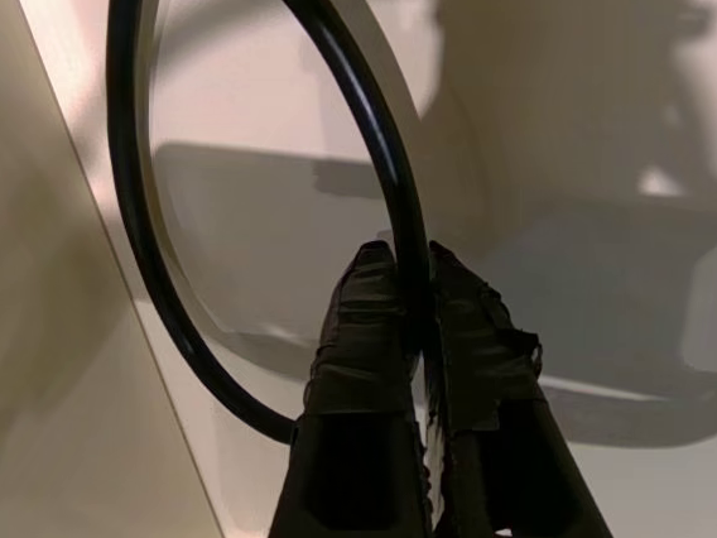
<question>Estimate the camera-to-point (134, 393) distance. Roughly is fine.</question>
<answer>159 millimetres.</answer>
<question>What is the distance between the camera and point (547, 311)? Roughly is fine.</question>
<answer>141 millimetres.</answer>
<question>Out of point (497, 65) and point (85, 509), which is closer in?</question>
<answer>Point (497, 65).</answer>
